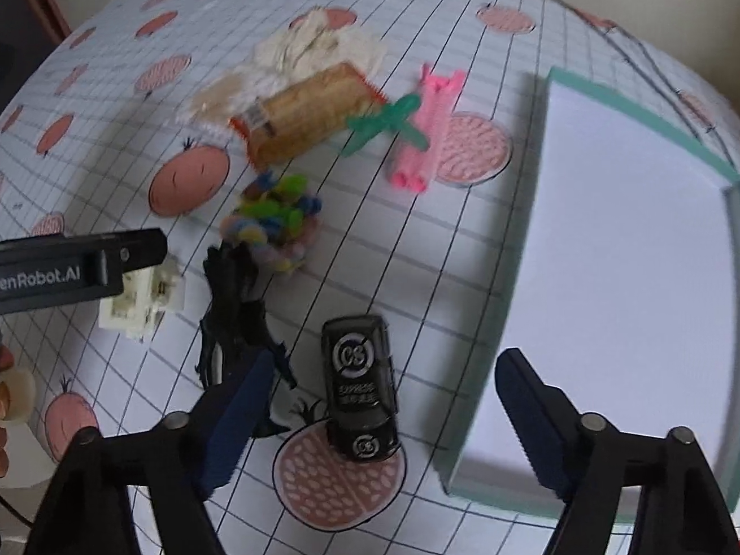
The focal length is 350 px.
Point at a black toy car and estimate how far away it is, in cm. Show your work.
Position in the image: (361, 386)
Endpoints: (326, 391), (395, 386)
Size in the image = √((395 - 326)² + (391 - 386)²) = 69 px
Actual size ≈ 3.2 cm
Depth = focal length × actual size / size in the image = 350 × 3.2 / 69 = 16.2 cm
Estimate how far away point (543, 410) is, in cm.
7.5
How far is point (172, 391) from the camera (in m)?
0.17
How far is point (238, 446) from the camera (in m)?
0.07
